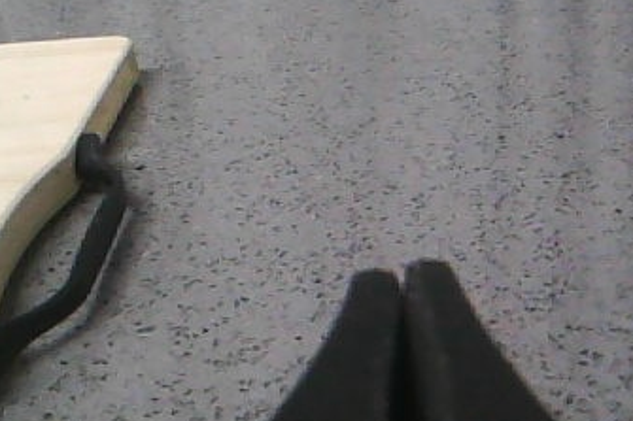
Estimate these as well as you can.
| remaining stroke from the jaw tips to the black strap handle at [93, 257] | 13 centimetres. |
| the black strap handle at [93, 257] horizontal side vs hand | Left. |
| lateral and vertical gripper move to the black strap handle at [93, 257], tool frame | 9 centimetres left, 7 centimetres down. |
